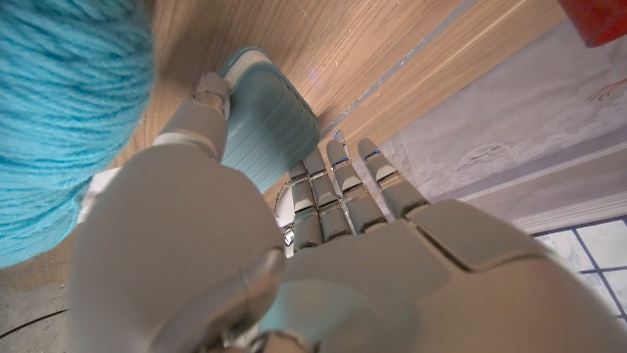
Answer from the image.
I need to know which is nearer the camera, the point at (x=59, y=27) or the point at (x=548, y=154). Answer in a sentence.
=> Measured from the camera, the closer of the point at (x=59, y=27) and the point at (x=548, y=154) is the point at (x=59, y=27).
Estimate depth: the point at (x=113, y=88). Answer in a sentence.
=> The distance from the camera to the point at (x=113, y=88) is 9.8cm.
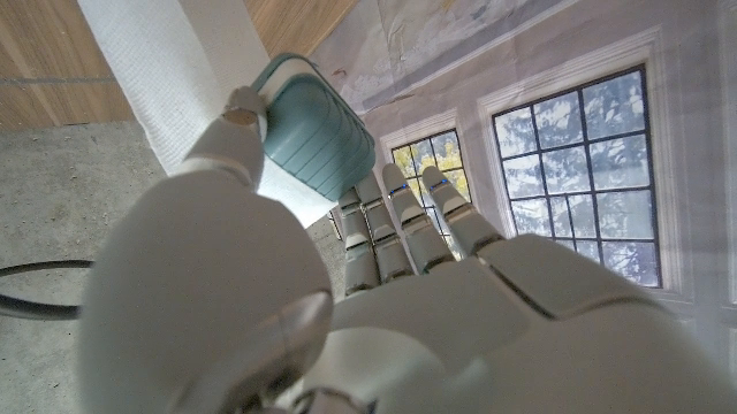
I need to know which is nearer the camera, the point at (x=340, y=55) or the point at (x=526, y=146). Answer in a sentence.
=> Measured from the camera, the closer of the point at (x=340, y=55) and the point at (x=526, y=146) is the point at (x=526, y=146).
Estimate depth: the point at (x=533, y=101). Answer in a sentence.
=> The distance from the camera to the point at (x=533, y=101) is 37.1cm.
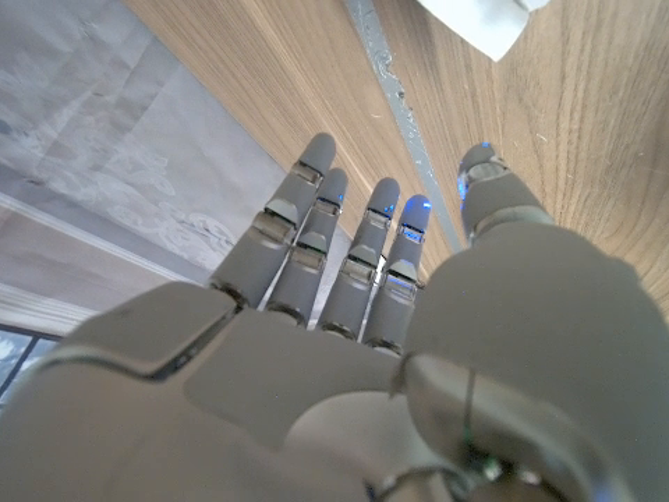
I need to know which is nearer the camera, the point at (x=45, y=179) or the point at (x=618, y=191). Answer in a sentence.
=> Measured from the camera, the closer of the point at (x=45, y=179) and the point at (x=618, y=191) is the point at (x=618, y=191).
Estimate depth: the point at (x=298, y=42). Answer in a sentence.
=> The distance from the camera to the point at (x=298, y=42) is 24.6cm.
